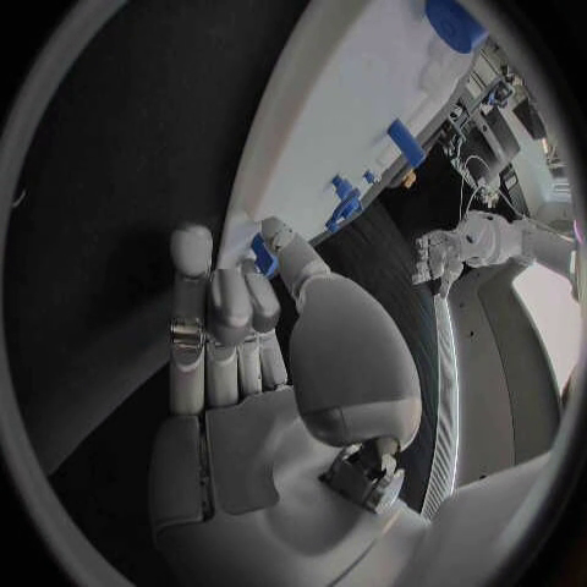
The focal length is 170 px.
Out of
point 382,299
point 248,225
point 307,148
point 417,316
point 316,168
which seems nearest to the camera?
point 307,148

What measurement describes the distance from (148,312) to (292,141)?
0.412ft

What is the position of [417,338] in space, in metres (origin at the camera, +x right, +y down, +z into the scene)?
(1.105, 0.307, 1.126)

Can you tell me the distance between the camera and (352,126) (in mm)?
68

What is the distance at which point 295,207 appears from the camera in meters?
0.107

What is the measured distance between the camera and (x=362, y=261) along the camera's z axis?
3.629 feet

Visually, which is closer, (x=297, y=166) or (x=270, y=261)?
(x=297, y=166)

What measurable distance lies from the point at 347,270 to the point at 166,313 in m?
0.988

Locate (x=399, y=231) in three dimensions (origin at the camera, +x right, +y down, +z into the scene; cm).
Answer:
(160.3, -71.4, 199.3)

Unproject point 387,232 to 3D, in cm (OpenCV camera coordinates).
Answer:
(114.5, -56.2, 165.5)

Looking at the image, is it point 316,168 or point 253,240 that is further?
point 253,240

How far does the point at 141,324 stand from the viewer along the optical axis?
94 millimetres

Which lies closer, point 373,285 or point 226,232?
point 226,232

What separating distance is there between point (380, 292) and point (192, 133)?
124.7cm

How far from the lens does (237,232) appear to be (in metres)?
0.106

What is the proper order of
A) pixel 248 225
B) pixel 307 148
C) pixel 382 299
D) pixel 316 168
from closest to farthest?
pixel 307 148 → pixel 316 168 → pixel 248 225 → pixel 382 299

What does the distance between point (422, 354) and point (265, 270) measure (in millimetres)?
1565

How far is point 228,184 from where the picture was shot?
2.94 inches

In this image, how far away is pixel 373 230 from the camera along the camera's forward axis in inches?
57.25

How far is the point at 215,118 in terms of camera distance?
0.043 m

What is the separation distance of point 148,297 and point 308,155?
11.7cm

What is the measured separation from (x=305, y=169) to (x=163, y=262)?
0.089 m

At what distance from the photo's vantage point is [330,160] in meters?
0.087
